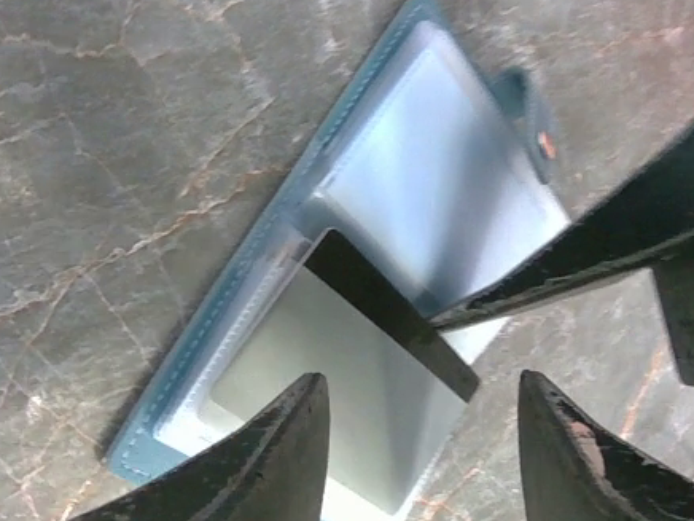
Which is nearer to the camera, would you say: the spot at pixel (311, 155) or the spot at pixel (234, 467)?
The spot at pixel (234, 467)

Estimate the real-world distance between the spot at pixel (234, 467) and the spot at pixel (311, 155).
11.6 cm

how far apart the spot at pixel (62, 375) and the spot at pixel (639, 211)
13.6 cm

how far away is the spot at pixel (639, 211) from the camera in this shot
15.2 cm

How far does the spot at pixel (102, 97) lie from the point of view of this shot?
15.9 cm

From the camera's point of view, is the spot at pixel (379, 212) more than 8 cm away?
Yep

